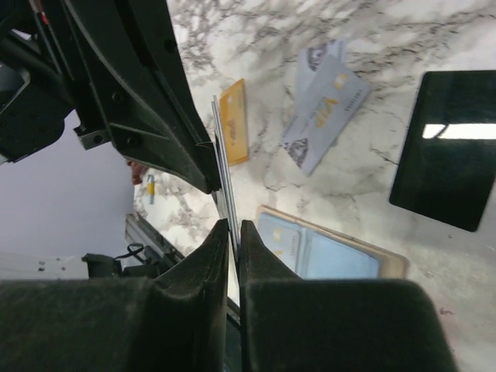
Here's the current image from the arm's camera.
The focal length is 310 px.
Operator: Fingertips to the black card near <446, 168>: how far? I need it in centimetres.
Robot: 13 centimeters.
